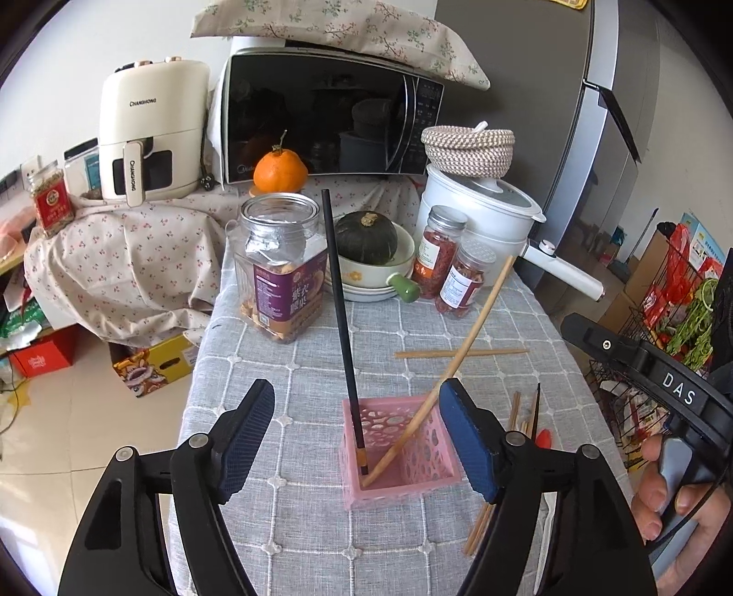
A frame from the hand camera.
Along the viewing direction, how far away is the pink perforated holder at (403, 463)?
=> Approx. 0.252 m
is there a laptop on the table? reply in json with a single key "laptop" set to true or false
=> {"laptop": false}
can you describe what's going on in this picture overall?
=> it's a home kitchen or dining area seen from behind a black two-jawed gripper, with a hand holding a device at the right. a cloth-covered table has jars, bowls, a white pot and some chopsticks, two of them standing in a pink holder. appliances like a microwave and a fridge are in the background.
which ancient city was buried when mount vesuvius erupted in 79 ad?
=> pompeii was buried by that eruption, along with nearby herculaneum.
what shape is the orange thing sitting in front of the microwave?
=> it's roundish and a bit squat, with a thin stem sticking up from the top.
